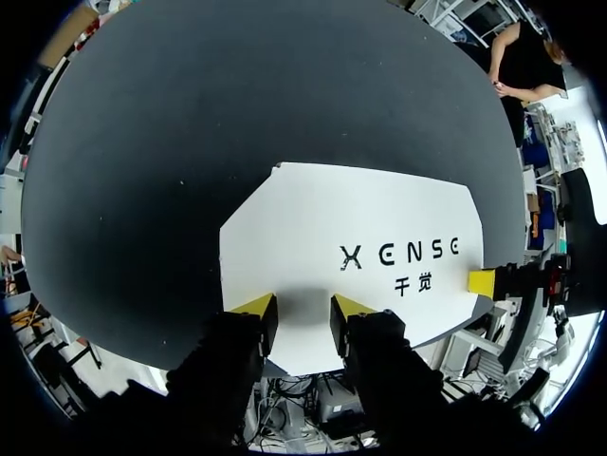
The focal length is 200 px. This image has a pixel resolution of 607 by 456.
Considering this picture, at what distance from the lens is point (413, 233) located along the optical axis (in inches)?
5.89

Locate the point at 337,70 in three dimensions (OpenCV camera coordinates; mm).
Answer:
(35, -168, 172)

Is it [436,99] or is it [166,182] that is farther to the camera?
[436,99]

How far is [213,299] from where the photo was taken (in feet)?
0.472

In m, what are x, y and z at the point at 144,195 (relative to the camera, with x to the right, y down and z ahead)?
(-0.140, -0.024, 0.132)

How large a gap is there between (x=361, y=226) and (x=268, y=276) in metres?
0.075

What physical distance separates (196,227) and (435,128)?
0.959 feet

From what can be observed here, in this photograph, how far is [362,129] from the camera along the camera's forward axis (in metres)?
0.175

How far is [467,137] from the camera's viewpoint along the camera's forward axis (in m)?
0.219

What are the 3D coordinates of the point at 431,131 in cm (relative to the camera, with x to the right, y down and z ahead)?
(15.9, -11.6, 19.7)

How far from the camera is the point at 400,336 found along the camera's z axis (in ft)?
0.229

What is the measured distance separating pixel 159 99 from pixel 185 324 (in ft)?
0.716

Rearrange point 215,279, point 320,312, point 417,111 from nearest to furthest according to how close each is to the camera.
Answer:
point 320,312 < point 215,279 < point 417,111

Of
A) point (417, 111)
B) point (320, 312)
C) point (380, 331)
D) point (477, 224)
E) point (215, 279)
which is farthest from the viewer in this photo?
point (417, 111)

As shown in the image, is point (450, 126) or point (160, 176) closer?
point (160, 176)

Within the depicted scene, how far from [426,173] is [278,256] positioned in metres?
0.183

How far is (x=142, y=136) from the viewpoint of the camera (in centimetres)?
13.0

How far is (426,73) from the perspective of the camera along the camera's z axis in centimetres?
20.7

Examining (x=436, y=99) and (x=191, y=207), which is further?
(x=436, y=99)

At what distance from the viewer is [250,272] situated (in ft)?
0.422

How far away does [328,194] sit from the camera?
14.0cm

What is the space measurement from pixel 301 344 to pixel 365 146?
0.585ft

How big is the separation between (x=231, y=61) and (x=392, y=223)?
0.224 meters
